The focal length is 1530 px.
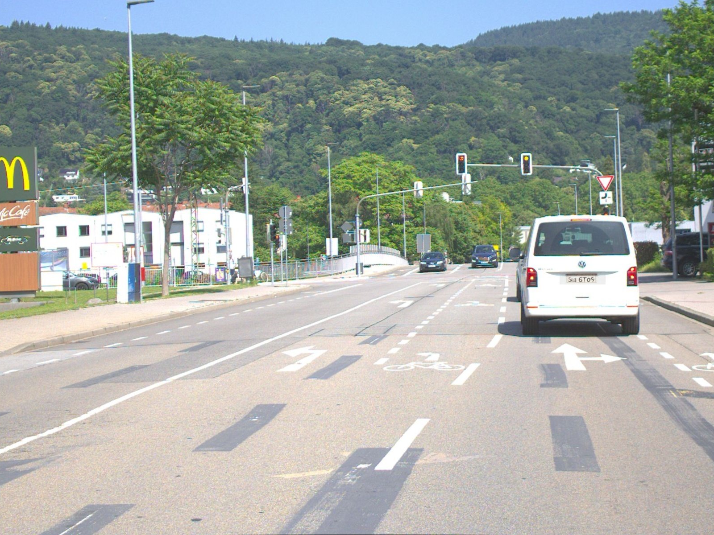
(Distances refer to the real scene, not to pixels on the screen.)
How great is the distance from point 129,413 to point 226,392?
1743 millimetres

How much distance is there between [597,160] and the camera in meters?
73.7

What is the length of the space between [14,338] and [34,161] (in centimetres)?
1828

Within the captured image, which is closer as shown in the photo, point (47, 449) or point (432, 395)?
point (47, 449)

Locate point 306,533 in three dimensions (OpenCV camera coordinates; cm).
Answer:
(-26, 139, 803)

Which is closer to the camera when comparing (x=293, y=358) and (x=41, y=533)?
(x=41, y=533)

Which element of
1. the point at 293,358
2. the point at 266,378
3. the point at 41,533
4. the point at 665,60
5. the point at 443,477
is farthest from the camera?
the point at 665,60

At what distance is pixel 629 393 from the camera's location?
15.0m

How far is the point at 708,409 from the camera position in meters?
13.6

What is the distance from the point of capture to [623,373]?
1724 cm

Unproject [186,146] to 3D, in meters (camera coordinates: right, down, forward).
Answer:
(-5.93, -4.20, 53.16)

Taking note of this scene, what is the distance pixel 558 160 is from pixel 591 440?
63.1 metres

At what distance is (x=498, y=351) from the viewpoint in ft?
68.0

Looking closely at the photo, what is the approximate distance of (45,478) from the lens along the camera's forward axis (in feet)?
33.3

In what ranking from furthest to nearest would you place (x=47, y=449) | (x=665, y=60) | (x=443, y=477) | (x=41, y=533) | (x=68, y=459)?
1. (x=665, y=60)
2. (x=47, y=449)
3. (x=68, y=459)
4. (x=443, y=477)
5. (x=41, y=533)

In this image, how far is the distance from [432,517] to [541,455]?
2541 millimetres

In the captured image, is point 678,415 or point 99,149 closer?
point 678,415

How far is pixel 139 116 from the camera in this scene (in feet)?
174

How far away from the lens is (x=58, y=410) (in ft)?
48.6

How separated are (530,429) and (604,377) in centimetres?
457

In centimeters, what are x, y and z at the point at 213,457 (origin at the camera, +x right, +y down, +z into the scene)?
(-102, 134, 1086)

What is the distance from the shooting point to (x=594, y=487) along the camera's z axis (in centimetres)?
951

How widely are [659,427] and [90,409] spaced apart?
18.3ft
